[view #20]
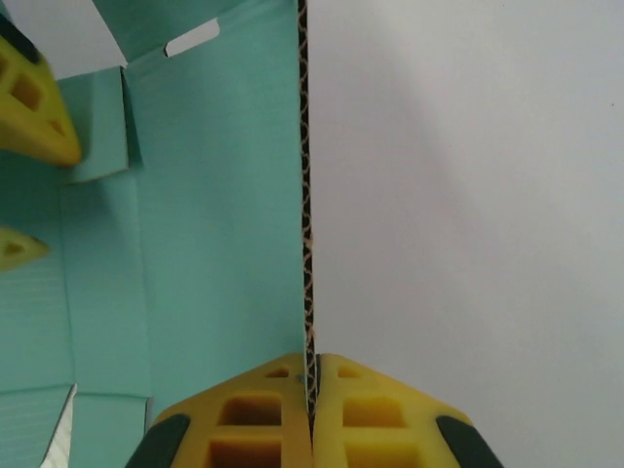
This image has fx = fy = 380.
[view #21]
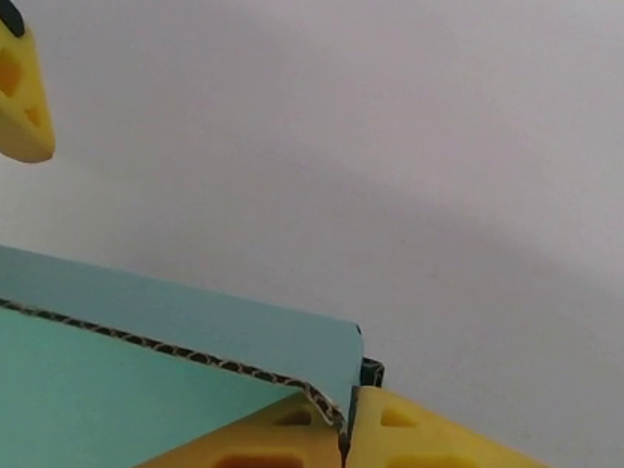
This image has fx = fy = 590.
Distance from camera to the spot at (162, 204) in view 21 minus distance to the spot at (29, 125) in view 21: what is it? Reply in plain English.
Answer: By about 7 cm.
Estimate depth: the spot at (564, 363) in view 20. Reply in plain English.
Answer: It's 25 cm away.
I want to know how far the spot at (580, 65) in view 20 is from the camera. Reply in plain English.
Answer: About 29 cm.
